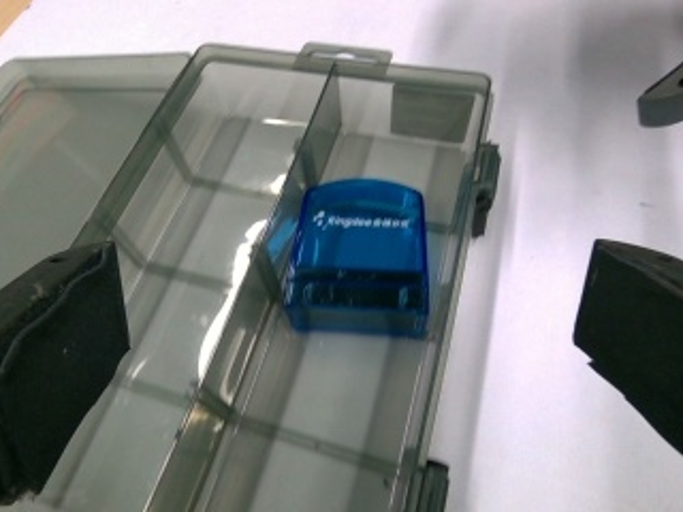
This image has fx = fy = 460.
Please give distance of point 201,368 from point 73,178. Give it in mm.
=> 128
Report the depth value at point 457,406. Give it in mm.
=> 164
which is deeper point 88,331 or point 201,368
=> point 201,368
